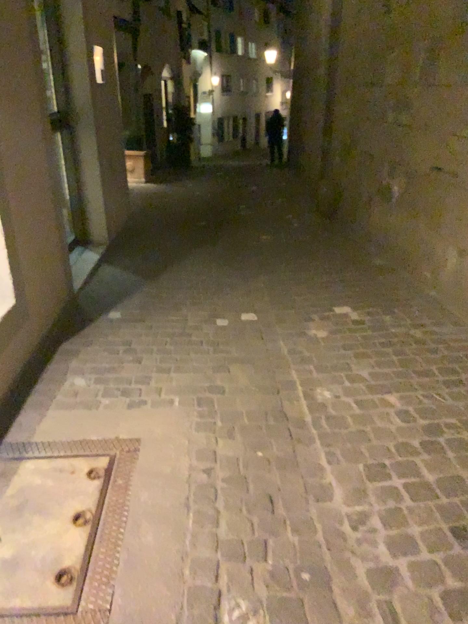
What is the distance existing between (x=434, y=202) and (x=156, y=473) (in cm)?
275

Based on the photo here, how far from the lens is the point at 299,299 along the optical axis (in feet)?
11.9

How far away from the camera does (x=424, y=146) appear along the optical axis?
12.5ft

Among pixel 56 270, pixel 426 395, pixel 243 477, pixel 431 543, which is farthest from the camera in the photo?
pixel 56 270

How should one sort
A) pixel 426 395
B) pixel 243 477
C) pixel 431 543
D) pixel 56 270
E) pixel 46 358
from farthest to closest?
pixel 56 270 > pixel 46 358 > pixel 426 395 > pixel 243 477 > pixel 431 543

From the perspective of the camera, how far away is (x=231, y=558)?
62.8 inches

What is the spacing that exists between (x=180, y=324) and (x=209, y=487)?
1.45 metres

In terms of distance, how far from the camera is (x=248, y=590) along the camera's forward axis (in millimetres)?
1497

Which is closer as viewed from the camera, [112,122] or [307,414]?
[307,414]

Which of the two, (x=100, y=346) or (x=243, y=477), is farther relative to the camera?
(x=100, y=346)

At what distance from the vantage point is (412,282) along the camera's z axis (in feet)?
12.5

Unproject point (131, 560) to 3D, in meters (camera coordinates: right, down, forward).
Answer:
(-0.31, 0.77, 1.57)

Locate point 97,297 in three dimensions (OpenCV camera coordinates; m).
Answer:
(-0.93, -0.05, 3.58)

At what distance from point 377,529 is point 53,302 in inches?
82.6

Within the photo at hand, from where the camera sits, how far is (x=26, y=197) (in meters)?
2.62

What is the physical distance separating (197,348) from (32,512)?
131 cm

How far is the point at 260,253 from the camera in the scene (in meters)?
4.69

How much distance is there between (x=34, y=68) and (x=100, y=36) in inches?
82.8

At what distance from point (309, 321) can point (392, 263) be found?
136cm

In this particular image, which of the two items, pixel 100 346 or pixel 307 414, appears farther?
pixel 100 346

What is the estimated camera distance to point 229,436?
2162 millimetres

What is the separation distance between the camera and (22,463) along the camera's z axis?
199cm

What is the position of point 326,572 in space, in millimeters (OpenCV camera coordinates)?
(280, 802, 1556)
